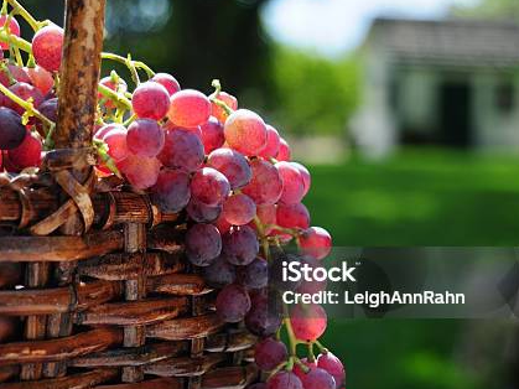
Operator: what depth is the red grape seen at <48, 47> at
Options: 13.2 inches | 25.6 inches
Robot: 25.6 inches
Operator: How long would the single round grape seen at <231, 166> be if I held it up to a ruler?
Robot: 0.8 inches
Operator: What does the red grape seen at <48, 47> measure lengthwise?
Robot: 0.8 inches
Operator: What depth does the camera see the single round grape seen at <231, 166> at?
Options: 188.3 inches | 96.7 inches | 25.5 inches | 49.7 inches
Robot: 25.5 inches
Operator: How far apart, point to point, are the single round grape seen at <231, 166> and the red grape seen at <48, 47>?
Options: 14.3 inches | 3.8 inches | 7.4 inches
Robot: 3.8 inches
